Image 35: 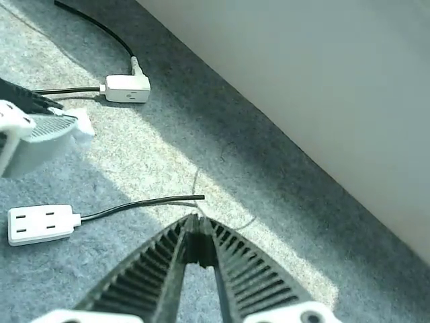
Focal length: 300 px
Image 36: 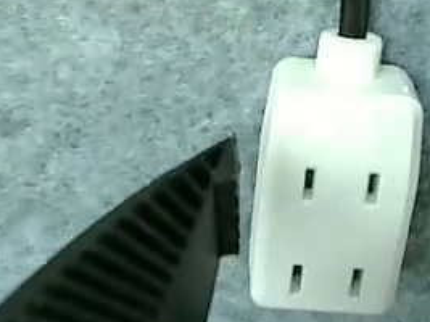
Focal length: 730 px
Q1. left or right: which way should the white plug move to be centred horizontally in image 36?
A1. left

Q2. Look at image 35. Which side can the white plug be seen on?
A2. left

